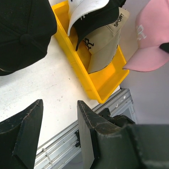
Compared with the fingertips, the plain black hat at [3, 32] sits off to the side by 3.1 inches left.
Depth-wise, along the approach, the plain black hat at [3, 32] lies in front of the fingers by 3.7 inches.
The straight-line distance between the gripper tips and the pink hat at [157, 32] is 13.6 inches.
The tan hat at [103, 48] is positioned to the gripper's right.
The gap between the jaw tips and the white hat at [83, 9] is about 12.9 inches.
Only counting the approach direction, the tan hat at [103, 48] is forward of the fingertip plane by 12.1 inches.
